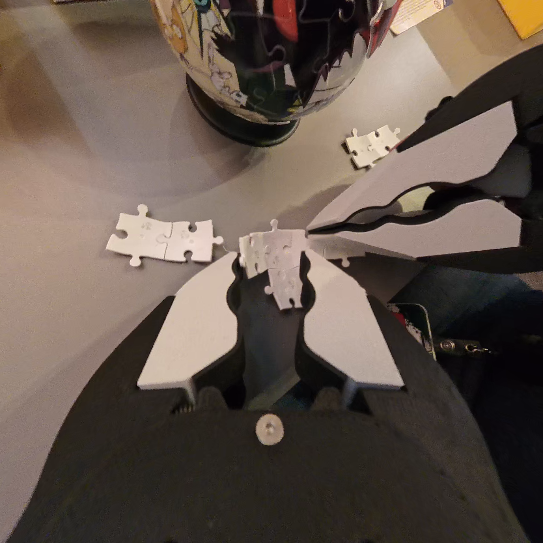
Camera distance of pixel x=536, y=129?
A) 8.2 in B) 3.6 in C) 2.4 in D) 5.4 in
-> B
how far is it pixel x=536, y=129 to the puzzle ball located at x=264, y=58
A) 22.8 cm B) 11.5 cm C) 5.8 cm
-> B
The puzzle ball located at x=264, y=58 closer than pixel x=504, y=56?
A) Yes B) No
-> A
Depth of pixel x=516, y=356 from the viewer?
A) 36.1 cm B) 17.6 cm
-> B
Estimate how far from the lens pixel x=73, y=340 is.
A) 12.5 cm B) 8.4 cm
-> A
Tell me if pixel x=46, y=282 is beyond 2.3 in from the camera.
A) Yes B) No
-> A
